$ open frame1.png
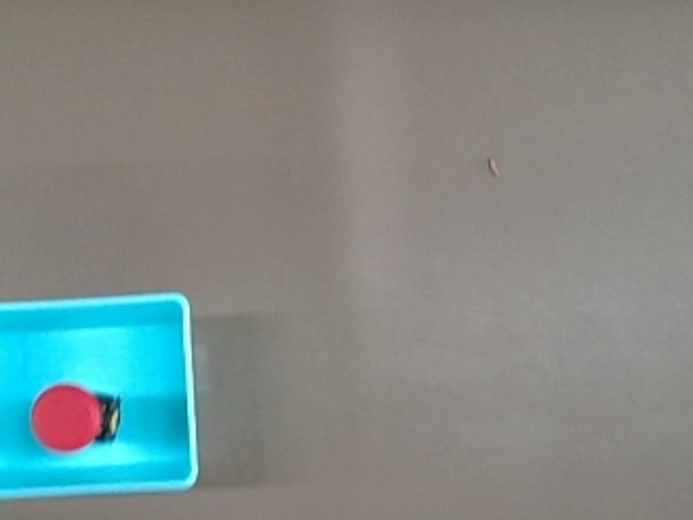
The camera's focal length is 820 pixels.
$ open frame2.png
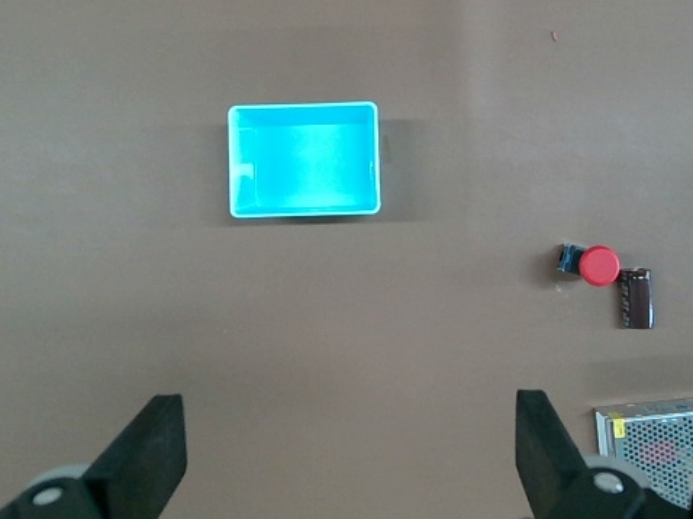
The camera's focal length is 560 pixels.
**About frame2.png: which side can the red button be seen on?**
Right.

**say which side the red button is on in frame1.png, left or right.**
Left.

